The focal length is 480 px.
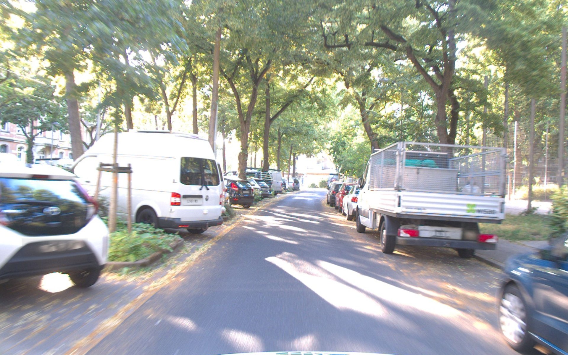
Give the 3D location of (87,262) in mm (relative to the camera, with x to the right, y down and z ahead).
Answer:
(-2303, 964, 5476)

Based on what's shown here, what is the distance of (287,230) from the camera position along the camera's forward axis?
14507 mm

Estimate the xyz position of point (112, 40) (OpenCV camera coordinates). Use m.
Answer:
(-3.27, -2.37, 8.86)

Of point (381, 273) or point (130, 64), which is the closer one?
point (381, 273)

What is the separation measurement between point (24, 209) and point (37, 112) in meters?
34.1

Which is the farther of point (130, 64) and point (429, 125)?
point (429, 125)

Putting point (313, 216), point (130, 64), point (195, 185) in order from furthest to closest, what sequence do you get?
point (313, 216) → point (195, 185) → point (130, 64)

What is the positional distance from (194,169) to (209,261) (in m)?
3.31

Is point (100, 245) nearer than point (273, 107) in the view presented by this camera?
Yes

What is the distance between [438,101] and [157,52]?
42.3 feet

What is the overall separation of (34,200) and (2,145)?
57.1m

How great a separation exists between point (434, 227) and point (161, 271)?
5258 millimetres

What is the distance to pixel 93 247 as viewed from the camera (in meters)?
5.88

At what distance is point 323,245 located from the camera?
11.1 meters

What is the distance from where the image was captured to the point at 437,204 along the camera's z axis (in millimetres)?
9198

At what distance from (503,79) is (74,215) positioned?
561 inches

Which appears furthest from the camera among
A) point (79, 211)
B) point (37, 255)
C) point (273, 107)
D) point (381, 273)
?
point (273, 107)

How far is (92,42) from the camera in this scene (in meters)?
7.93

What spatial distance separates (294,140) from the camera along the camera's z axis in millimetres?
60122

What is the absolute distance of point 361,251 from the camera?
415 inches

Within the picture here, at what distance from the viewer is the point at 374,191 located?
38.9 feet

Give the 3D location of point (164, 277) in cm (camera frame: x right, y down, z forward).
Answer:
(-184, 146, 710)

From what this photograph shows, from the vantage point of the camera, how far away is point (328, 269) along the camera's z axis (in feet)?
26.9
